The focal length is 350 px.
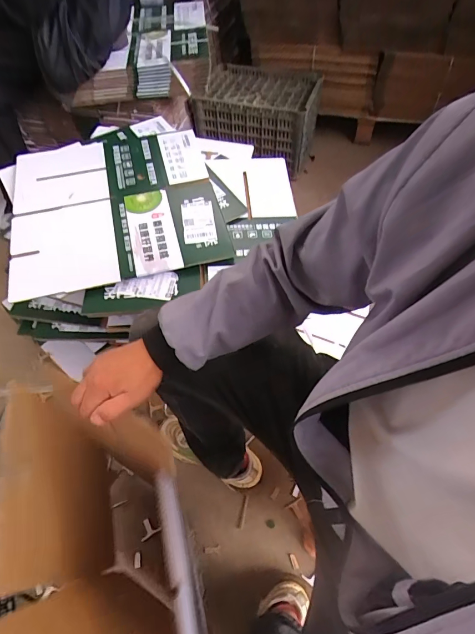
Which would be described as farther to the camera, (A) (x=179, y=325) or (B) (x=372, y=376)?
(A) (x=179, y=325)

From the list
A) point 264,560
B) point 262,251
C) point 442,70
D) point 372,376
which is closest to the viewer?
point 372,376

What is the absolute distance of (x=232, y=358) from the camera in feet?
1.890

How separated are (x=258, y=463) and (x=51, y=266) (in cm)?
69.5

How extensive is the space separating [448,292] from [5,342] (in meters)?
1.260

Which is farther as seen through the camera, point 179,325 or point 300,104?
point 300,104

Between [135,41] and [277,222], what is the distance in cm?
78.5

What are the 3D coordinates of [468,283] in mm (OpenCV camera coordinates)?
(153, -22, 234)

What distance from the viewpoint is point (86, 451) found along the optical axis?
1045 millimetres

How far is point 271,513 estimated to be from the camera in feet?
2.838

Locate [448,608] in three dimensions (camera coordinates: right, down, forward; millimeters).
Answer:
(121, 167, 202)

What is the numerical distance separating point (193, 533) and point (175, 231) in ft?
2.362

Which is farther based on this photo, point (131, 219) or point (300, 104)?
point (300, 104)

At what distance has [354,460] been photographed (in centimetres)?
35.9

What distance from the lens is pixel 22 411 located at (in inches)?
41.27

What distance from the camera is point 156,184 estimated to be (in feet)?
3.041

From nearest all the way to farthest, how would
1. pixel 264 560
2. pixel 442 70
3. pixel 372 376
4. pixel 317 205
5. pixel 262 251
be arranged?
1. pixel 372 376
2. pixel 262 251
3. pixel 264 560
4. pixel 442 70
5. pixel 317 205

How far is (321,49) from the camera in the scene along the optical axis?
1.219m

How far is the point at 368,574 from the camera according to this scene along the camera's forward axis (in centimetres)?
31.4

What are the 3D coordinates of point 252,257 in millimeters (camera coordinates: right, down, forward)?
(21, -80, 477)

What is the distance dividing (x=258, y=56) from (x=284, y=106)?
221 millimetres

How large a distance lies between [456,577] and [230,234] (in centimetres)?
73.2

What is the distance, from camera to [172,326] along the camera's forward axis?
1.538 feet
